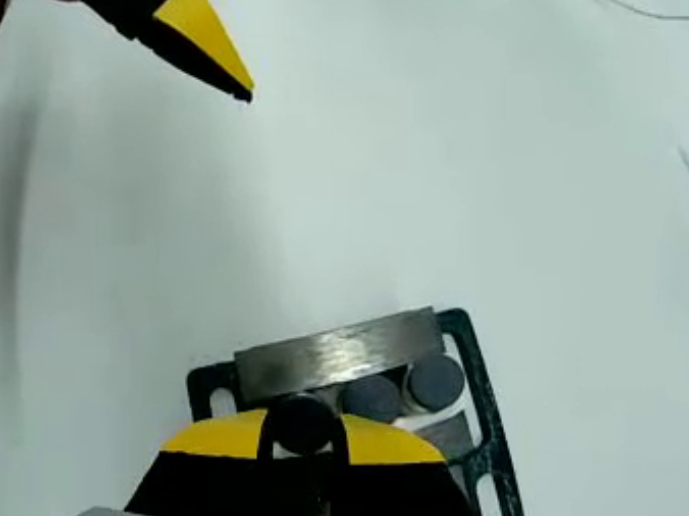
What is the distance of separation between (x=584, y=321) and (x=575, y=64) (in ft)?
0.716

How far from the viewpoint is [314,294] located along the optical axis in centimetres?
21.3

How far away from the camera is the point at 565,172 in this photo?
0.838ft

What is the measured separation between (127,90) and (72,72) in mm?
62

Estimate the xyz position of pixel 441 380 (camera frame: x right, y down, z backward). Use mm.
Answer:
(33, 41, -138)

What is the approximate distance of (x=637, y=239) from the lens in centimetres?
24.2

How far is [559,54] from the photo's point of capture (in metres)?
0.302

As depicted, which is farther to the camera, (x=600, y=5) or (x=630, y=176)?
(x=600, y=5)

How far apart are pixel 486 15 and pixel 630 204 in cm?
19.4

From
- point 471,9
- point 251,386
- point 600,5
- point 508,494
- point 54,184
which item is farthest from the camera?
point 600,5

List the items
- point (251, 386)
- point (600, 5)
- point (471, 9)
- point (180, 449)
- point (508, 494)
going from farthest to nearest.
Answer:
1. point (600, 5)
2. point (471, 9)
3. point (508, 494)
4. point (251, 386)
5. point (180, 449)

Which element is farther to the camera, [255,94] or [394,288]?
[255,94]

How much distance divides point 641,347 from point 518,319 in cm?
9.2

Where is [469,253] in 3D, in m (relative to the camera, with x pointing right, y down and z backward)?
(0.068, -0.001, -0.228)

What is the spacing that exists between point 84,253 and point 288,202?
0.389 ft

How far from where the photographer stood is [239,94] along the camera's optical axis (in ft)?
0.476

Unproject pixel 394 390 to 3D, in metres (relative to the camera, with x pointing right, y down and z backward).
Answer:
(0.017, 0.044, -0.137)

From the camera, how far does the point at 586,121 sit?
276 millimetres

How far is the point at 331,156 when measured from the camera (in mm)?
243

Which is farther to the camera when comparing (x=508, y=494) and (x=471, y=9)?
(x=471, y=9)

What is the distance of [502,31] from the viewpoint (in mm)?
304

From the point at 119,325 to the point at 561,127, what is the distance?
0.305 meters

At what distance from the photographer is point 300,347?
0.524 feet
